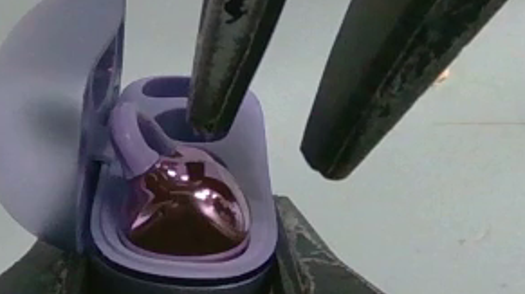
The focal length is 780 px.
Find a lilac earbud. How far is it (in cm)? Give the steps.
Location: (184, 206)
Edges: (128, 187), (230, 172)
Apparent size = sqrt((230 - 128)**2 + (187 - 172)**2) = 103 px
True size ~ 1.6 cm
Distance = focal length * true size / apparent size = 780 * 1.6 / 103 = 12.1 cm
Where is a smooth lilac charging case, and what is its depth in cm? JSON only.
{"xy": [147, 285], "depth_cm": 9.7}
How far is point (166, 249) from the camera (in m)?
0.108
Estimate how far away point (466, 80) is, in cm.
44.7
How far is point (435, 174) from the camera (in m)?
0.425
